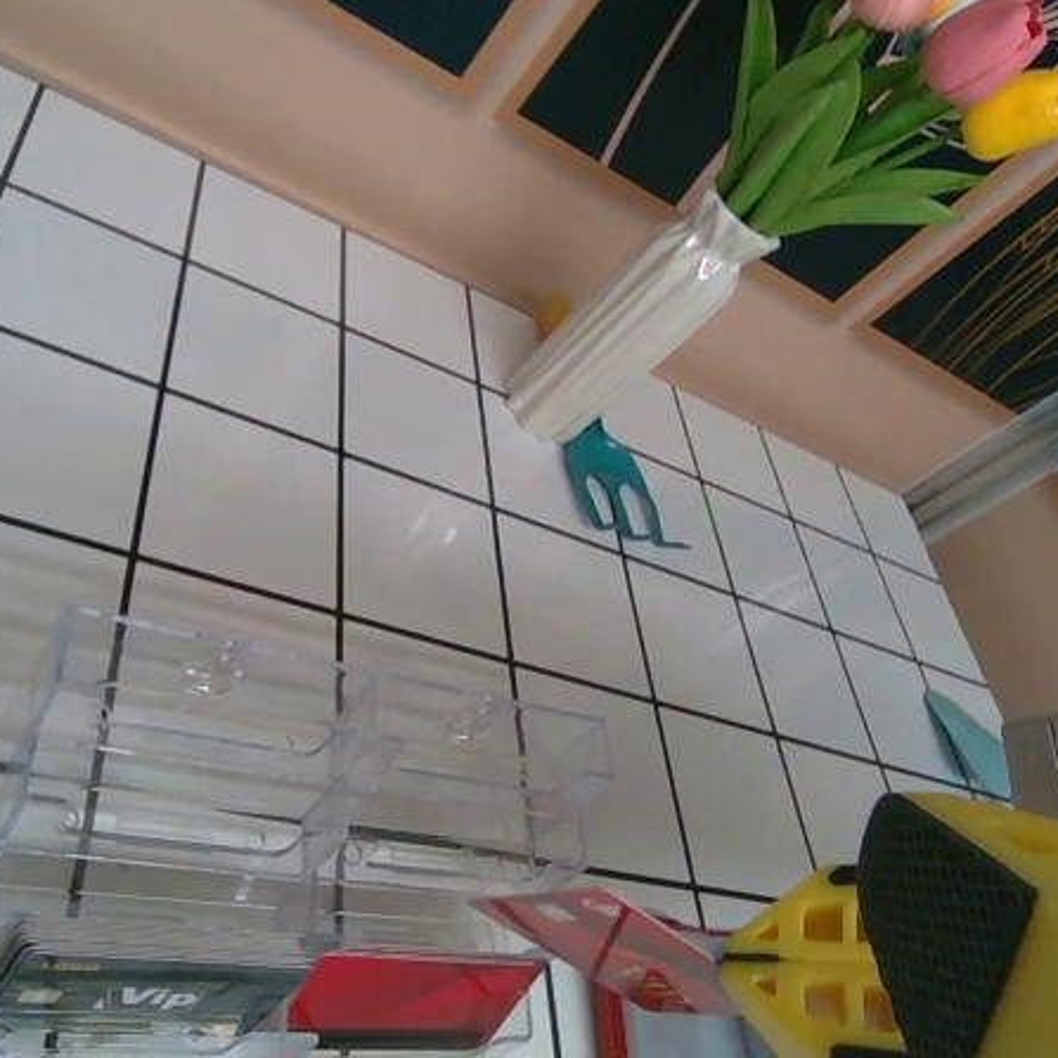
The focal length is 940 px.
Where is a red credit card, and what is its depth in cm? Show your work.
Pixel: (654, 962)
Edge pixels: (507, 897), (722, 991)
Span in the image = sqrt((722 - 507)^2 + (991 - 897)^2) = 235 px
Physical span: about 6.2 cm
Depth = focal length * physical span / span in the image = 940 * 6.2 / 235 = 24.8 cm
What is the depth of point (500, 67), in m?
0.57
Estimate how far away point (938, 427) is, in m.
0.84
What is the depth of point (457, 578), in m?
0.49
